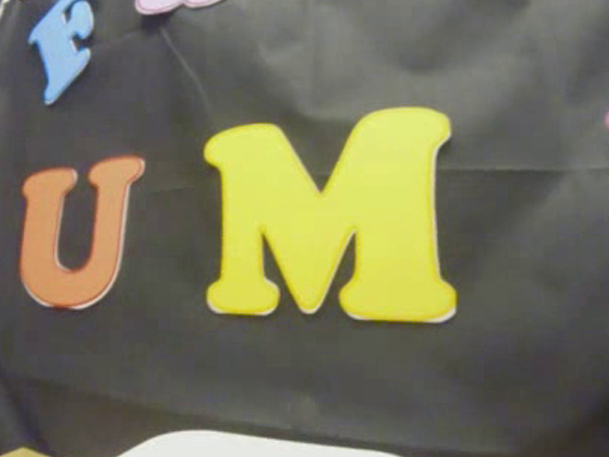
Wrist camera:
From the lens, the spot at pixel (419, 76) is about 635 mm away.
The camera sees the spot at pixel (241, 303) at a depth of 697 mm.
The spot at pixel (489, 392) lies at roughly 537 mm from the camera.
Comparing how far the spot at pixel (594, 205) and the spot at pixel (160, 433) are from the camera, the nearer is the spot at pixel (594, 205).
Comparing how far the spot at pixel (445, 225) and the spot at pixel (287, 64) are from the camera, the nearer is the spot at pixel (445, 225).
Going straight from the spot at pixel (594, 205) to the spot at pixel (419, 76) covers 303 mm.
